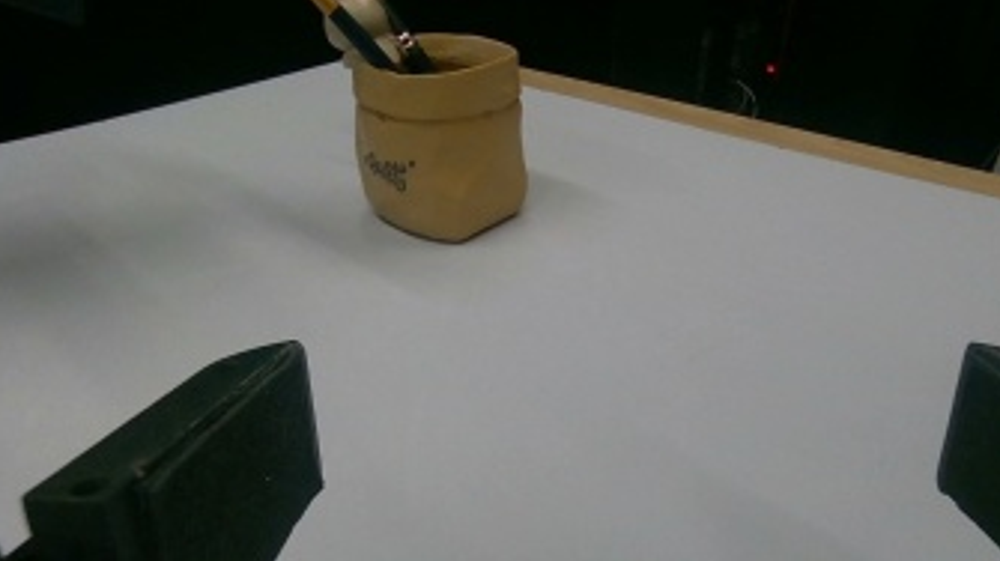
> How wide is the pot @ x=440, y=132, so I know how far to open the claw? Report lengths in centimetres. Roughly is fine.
About 8 cm.
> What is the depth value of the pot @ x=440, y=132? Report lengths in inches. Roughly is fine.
Somewhere near 11 in.
